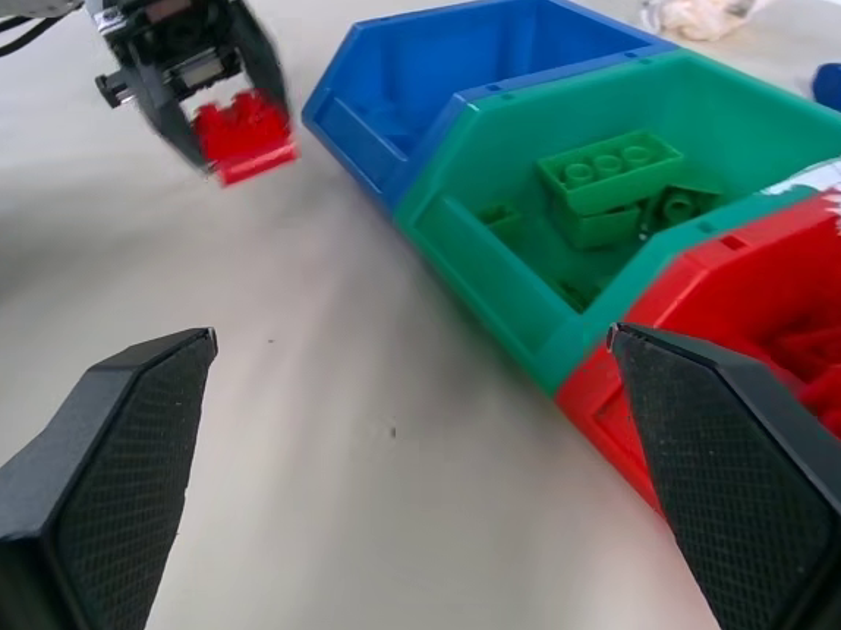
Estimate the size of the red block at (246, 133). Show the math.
Physical size ≈ 3.6 cm
Endpoints: (204, 150), (286, 118)
Size in the image = √((286 - 204)² + (150 - 118)²) = 88 px
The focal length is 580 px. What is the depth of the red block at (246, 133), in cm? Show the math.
Distance from the camera = focal length · physical size / size in the image = 580 · 3.6 / 88 = 23.7 cm
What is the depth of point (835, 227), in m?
0.199
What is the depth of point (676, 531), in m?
0.083
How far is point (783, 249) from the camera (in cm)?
18.9
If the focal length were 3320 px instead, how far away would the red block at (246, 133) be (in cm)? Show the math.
Distance from the camera = focal length · physical size / size in the image = 3320 · 3.6 / 88 = 135.8 cm
